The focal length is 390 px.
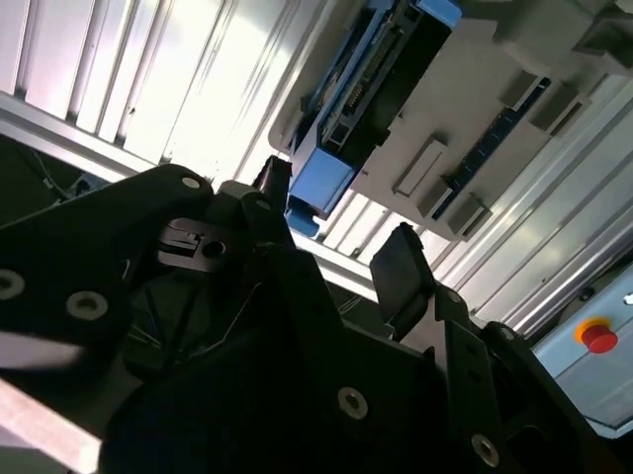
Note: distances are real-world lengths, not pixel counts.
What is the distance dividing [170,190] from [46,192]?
1.410m

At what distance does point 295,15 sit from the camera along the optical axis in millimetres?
287

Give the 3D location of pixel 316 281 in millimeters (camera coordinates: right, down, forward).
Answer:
(0, 11, 91)

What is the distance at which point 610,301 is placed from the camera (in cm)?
38.3

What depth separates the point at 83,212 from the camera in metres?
0.080

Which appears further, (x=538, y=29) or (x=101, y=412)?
(x=538, y=29)

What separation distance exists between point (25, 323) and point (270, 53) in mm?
288

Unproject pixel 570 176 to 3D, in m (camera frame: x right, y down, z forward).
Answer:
(0.234, -0.053, 0.357)

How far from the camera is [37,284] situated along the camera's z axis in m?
0.062

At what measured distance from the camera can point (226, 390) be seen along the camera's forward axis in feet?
0.222

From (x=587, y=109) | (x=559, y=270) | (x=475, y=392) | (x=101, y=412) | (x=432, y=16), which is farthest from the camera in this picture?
(x=559, y=270)

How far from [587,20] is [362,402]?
0.608 feet

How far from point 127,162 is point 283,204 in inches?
10.46

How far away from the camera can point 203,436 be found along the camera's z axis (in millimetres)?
60

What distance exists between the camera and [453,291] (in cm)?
12.6

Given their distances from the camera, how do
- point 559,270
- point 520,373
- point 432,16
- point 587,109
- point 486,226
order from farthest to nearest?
1. point 559,270
2. point 486,226
3. point 587,109
4. point 432,16
5. point 520,373

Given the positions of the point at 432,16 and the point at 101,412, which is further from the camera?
the point at 432,16

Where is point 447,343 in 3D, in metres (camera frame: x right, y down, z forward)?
(0.033, 0.027, 0.096)

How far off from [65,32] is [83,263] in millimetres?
306

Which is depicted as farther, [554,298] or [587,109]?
[554,298]

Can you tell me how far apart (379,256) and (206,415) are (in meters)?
0.106

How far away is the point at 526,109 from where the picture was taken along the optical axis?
291mm

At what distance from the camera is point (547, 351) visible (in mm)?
417
